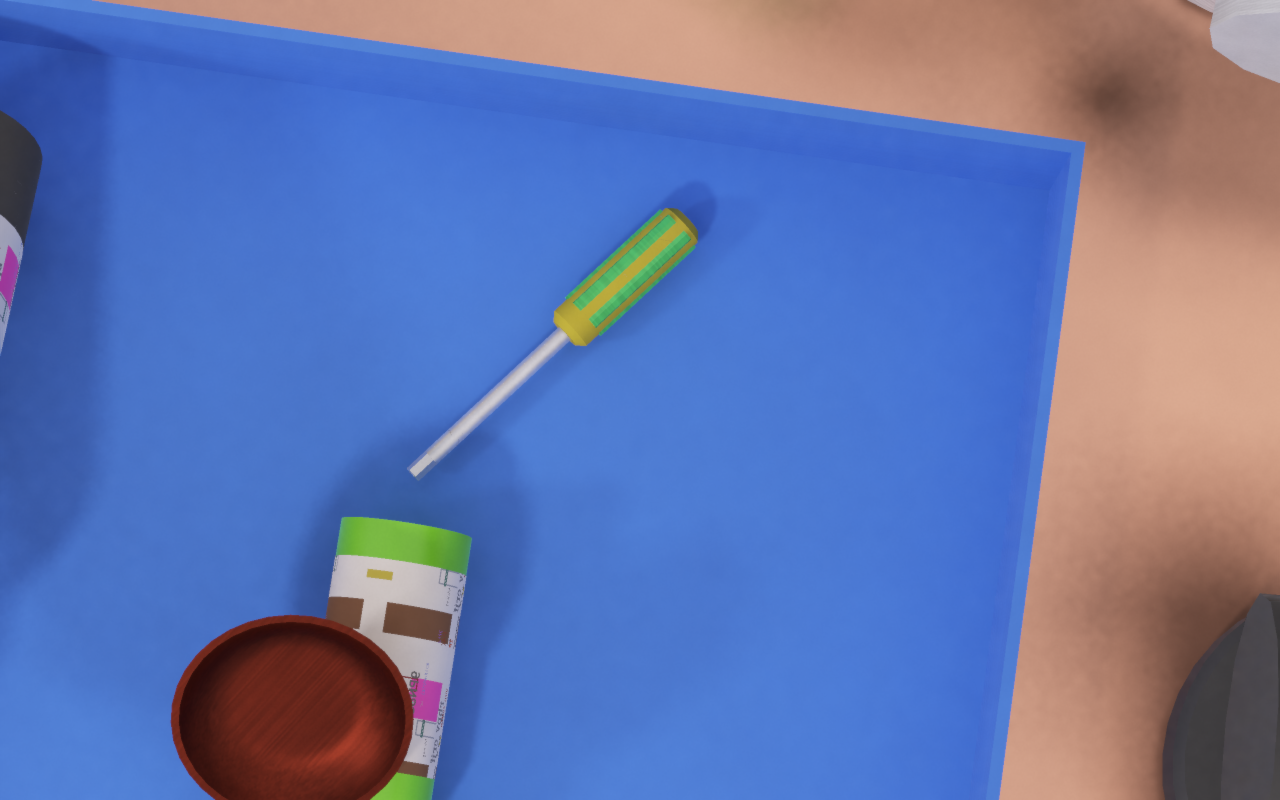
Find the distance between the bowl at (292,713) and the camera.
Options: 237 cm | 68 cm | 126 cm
126 cm
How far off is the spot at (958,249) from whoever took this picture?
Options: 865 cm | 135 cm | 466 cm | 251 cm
135 cm
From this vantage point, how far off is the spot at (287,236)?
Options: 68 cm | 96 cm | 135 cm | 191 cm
135 cm
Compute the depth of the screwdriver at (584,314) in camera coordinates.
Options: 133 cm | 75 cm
133 cm
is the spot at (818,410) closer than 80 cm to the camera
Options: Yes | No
No
